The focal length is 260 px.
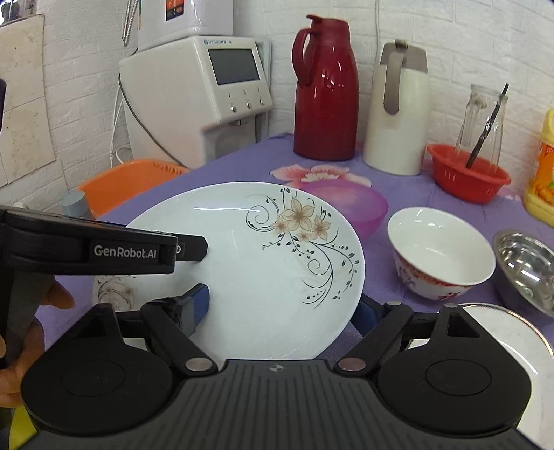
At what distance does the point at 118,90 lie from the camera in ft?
2.373

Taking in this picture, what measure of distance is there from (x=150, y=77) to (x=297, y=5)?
1.439 ft

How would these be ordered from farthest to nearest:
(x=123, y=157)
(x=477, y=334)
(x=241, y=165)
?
1. (x=123, y=157)
2. (x=241, y=165)
3. (x=477, y=334)

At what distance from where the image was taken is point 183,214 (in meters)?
0.178

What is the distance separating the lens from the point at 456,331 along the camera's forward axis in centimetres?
7.2

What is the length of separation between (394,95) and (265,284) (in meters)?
0.377

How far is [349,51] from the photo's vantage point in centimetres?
42.4

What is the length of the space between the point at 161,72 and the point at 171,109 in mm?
108

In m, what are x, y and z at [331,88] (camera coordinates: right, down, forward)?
(0.105, -0.264, 0.451)

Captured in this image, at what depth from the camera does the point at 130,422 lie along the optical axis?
0.107ft

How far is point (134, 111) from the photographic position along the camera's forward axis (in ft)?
2.216

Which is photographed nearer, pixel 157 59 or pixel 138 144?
pixel 157 59

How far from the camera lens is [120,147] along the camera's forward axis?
81.0cm

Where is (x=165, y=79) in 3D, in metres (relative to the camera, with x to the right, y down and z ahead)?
(-0.282, -0.367, 0.544)

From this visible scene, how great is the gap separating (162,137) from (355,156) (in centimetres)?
51.8

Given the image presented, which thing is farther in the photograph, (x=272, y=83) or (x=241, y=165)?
(x=272, y=83)

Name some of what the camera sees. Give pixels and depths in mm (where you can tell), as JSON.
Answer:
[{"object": "purple bowl", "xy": [362, 203], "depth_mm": 297}, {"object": "steel bowl", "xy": [530, 270]}, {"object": "rimmed white plate", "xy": [505, 329]}]

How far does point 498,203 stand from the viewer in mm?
380
